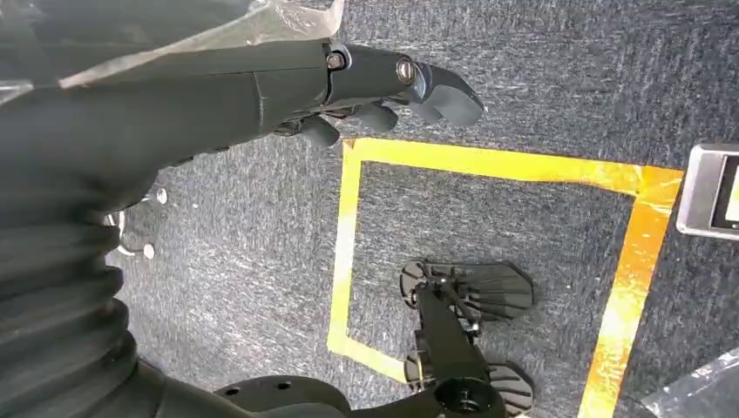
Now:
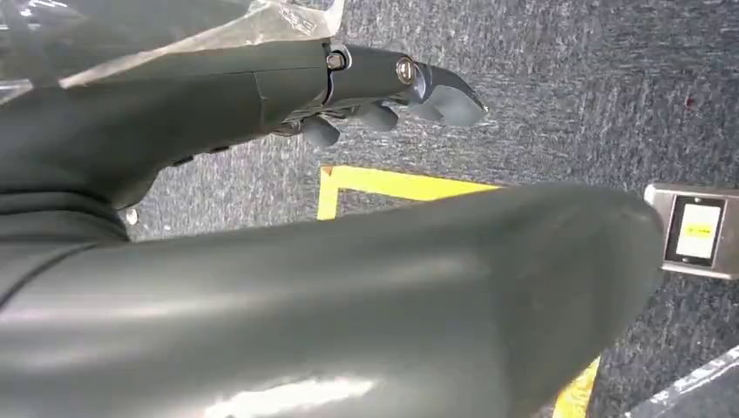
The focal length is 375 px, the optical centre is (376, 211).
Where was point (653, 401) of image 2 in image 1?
[694, 375]
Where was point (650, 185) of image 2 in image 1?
[697, 146]
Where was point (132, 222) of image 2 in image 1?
[162, 201]
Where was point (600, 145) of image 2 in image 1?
[641, 105]
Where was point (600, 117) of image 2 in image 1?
[641, 74]
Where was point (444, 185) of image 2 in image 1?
[471, 154]
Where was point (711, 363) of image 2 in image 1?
out of view
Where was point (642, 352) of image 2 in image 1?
[683, 324]
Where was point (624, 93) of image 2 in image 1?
[669, 45]
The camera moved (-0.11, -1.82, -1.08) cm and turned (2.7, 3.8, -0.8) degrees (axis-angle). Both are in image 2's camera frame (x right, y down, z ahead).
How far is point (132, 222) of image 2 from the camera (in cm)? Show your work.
Same point in image 1: (162, 201)
Lens distortion: small
Corrected for the turn = (162, 201) rotated by (-2.7, -3.8, 0.8) degrees = (128, 215)
Parallax in y = 215 - 222 = -7 px, too small to triangulate
Depth ~ 102.5 cm
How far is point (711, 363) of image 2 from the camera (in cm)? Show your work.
Same point in image 1: out of view, so can't triangulate
Depth ~ 47.1 cm
